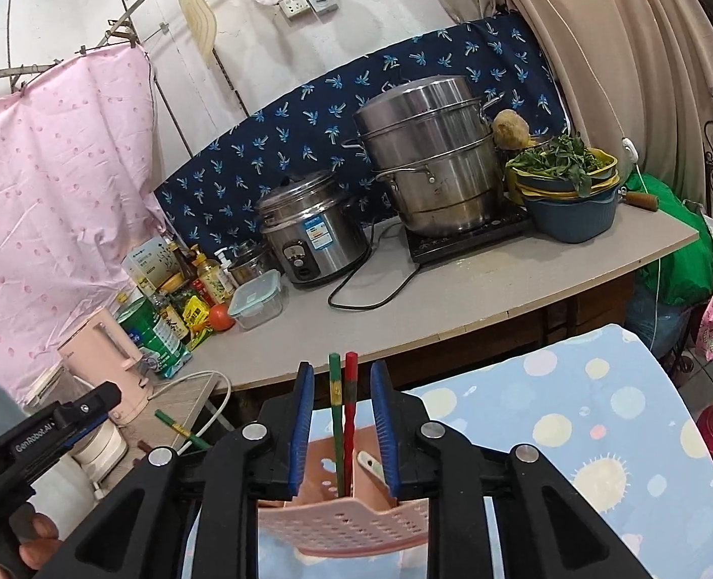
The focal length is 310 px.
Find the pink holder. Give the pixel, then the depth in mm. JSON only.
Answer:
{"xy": [345, 526], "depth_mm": 197}

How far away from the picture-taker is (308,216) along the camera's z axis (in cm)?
70.1

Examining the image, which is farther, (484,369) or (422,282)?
(422,282)

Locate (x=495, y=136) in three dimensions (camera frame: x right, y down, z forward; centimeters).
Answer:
(33.7, -36.6, 63.3)

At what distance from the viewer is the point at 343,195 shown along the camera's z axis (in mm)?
752

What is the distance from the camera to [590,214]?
0.432 meters

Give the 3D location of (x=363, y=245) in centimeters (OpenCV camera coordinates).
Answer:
(1.9, -11.4, 80.6)

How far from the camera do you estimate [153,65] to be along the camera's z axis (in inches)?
31.50

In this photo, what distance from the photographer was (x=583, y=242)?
18.84 inches

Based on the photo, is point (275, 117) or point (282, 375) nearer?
point (282, 375)

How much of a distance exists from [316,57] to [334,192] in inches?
21.24

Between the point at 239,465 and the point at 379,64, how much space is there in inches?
38.18

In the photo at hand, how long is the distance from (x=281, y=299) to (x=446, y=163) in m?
0.496

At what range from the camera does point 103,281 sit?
0.720m

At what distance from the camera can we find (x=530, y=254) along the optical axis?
20.70 inches

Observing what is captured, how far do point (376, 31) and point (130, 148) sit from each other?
0.936m

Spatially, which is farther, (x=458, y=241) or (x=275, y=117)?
(x=275, y=117)

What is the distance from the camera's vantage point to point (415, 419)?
8.4 centimetres
